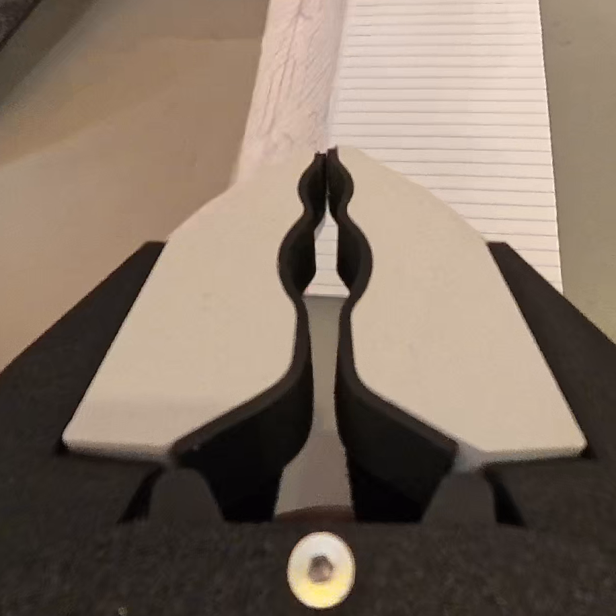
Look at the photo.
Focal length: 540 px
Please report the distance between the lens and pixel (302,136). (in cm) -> 25.1 cm
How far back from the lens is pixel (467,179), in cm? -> 22.8 cm
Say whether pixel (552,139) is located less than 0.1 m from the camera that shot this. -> No
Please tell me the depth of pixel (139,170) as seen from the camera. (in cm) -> 25.5 cm
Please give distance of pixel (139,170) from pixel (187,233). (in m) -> 0.178 m
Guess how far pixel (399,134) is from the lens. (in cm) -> 23.7 cm
